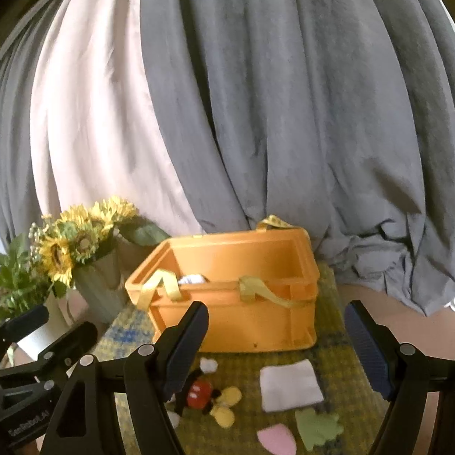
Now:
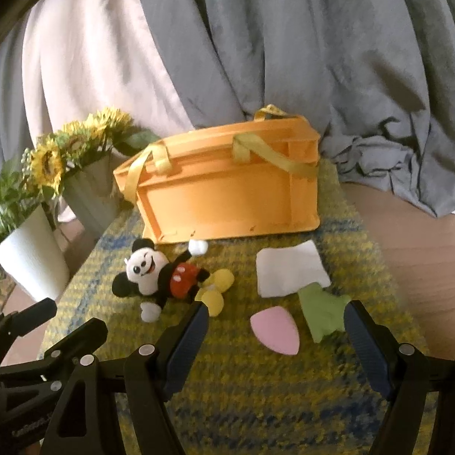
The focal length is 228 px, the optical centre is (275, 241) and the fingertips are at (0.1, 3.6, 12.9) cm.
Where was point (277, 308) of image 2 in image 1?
[279, 425]
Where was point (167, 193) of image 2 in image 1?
[178, 312]
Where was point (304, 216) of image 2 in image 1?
[302, 334]
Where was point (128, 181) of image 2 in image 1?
[140, 299]
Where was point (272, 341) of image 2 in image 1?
[274, 449]
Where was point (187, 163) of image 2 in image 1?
[196, 292]
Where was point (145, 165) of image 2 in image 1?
[157, 290]
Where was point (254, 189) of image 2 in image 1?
[258, 317]
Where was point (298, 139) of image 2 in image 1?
[298, 281]
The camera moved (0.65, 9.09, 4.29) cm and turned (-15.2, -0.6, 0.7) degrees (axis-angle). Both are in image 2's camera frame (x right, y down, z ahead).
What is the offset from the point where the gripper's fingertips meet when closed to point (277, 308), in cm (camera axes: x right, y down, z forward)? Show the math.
Match in image 1: (279, 425)
Lens distortion: too large to triangulate
Depth ≈ 19.8 cm
Right of the camera = (x - centre x) * depth / focal length = (277 - 275) * 19.8 / 228 = 0.2 cm
Down from the camera = (y - centre y) * depth / focal length = (308 - 241) * 19.8 / 228 = 5.8 cm
Offset = (right, down, depth) - fingertips = (0.2, 5.8, 19.8) - (0.1, 3.6, 12.9) = (0.1, 2.2, 6.9) cm
If I closed now, would that point be between the fingertips? no
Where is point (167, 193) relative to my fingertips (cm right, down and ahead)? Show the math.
Match in image 1: (178, 312)
Lens distortion: too large to triangulate
Depth ≈ 28.5 cm
Right of the camera ≈ -15.0 cm
Down from the camera ≈ -6.8 cm
Offset = (right, down, depth) - fingertips = (-15.0, -6.8, 28.5) - (0.1, 3.6, 12.9) = (-15.1, -10.4, 15.6) cm
If I closed now, would that point be between the fingertips? no
